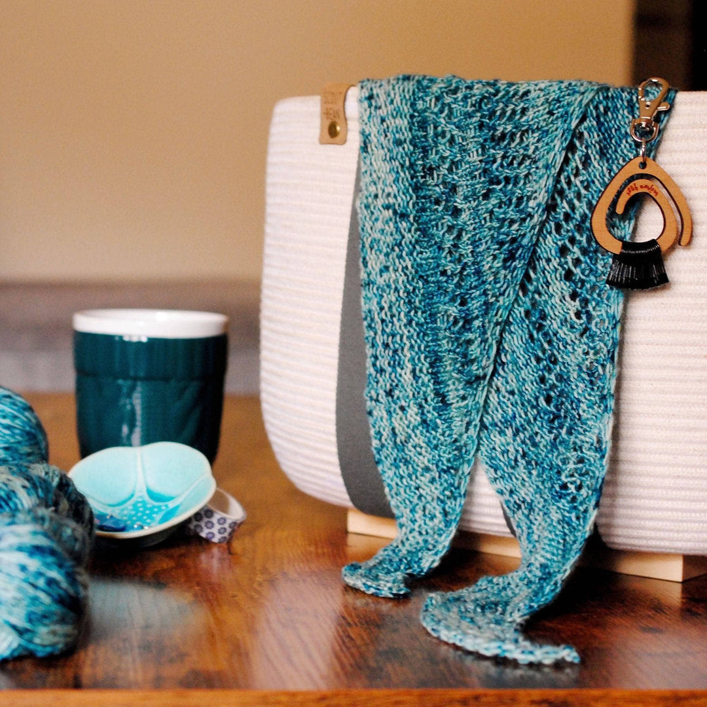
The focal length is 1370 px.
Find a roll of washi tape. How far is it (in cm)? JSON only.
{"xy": [217, 518], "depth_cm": 79.1}
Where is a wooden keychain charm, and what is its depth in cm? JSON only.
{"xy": [656, 187], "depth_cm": 67.5}
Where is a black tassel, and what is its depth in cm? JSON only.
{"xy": [637, 266], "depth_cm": 67.5}
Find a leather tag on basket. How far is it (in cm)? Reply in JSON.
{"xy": [334, 114], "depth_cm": 73.6}
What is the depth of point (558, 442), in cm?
69.6
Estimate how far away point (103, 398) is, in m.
0.85
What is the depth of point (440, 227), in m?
0.70
